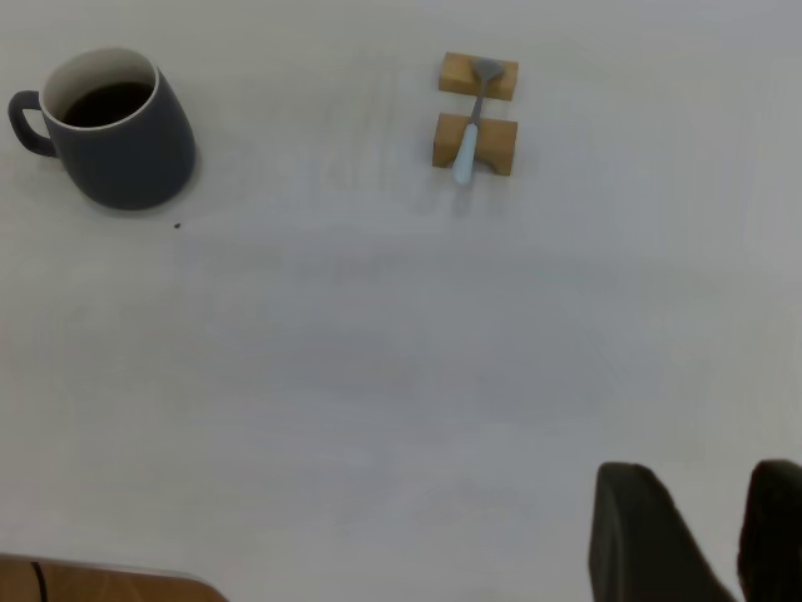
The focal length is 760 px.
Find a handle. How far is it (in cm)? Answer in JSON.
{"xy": [464, 166], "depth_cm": 55.5}
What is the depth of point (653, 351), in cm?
51.2
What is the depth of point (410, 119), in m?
0.608
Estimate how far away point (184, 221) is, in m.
0.561
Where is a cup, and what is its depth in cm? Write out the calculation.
Pixel: (132, 162)
Endpoints: (64, 164), (173, 94)
Size in the image = √((173 − 64)² + (164 − 94)²) = 130 px
Physical size ≈ 8.8 cm
Depth = focal length × physical size ÷ size in the image = 760 × 8.8 ÷ 130 = 51.4 cm
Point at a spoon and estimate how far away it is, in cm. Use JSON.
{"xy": [489, 69], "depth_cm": 61.5}
